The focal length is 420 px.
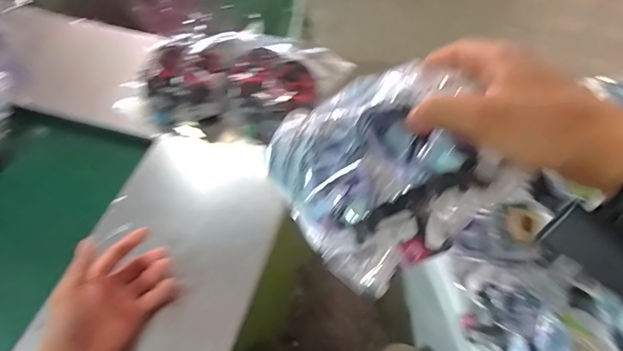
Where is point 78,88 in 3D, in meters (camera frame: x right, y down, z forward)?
(-0.575, -0.216, 1.026)

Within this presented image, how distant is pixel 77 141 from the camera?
2.297 feet

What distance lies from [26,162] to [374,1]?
2.15m

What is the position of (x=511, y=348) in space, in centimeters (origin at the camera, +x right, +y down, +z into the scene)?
(24.0, 20.7, 49.9)

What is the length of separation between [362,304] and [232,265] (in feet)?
2.49

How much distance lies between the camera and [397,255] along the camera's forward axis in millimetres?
302

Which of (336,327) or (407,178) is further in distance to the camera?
(336,327)

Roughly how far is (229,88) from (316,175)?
416 mm

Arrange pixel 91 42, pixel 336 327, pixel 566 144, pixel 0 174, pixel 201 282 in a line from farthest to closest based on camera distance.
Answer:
pixel 336 327 > pixel 91 42 > pixel 0 174 > pixel 201 282 > pixel 566 144

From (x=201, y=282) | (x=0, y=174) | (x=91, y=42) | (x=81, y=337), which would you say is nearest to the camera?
(x=81, y=337)

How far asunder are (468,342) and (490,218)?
17.1 centimetres

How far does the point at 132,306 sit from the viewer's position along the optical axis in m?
0.50

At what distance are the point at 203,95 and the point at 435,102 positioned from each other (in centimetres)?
49.0

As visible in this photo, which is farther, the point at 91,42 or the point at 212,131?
the point at 91,42

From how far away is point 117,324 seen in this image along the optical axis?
1.534 ft

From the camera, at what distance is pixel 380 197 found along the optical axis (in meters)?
0.28

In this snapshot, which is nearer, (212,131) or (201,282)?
(201,282)

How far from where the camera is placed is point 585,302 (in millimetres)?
626

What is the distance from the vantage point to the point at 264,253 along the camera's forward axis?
0.56 metres

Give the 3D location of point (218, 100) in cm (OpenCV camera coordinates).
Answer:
(-15.4, -12.4, 69.0)

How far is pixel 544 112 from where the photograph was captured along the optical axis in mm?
224

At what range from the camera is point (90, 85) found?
102.1 centimetres

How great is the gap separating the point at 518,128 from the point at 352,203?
112mm
